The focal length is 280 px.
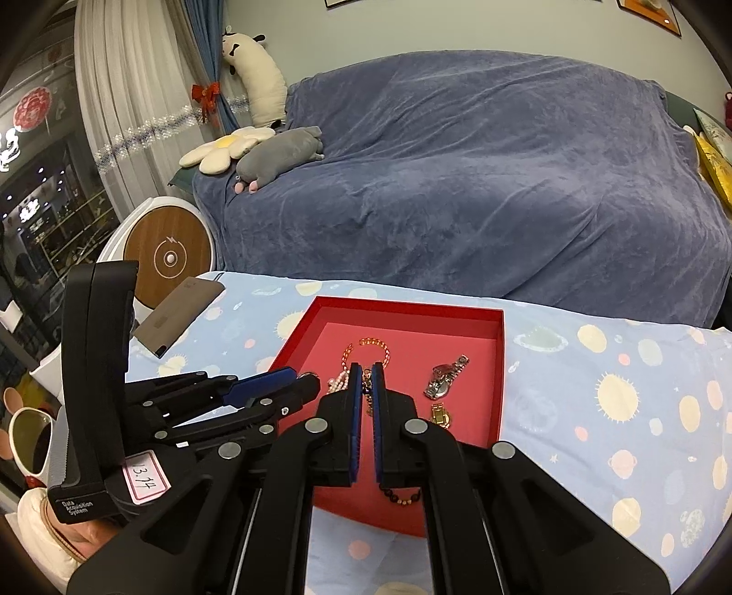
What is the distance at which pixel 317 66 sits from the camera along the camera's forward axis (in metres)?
1.24

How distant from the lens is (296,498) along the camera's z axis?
0.166 ft

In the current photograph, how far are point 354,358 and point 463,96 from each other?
1.09 metres

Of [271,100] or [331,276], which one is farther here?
[271,100]

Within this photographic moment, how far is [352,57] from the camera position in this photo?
114.1 centimetres

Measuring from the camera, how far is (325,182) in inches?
36.14

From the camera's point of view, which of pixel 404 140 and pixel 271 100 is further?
pixel 271 100

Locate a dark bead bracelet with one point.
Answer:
(403, 497)

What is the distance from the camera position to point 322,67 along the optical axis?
1.24m

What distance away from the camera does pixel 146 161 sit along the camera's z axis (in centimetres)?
104.0

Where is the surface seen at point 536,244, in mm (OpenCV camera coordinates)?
(456, -141, 645)

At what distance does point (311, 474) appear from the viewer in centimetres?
6.5

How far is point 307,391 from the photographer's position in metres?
0.17

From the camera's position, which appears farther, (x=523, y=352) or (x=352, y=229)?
(x=352, y=229)

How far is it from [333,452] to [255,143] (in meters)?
1.34

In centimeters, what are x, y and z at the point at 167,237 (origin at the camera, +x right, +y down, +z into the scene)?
(-82.2, -24.8, 94.0)

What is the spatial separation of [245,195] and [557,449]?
1.26 meters

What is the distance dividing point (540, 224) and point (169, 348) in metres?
0.89
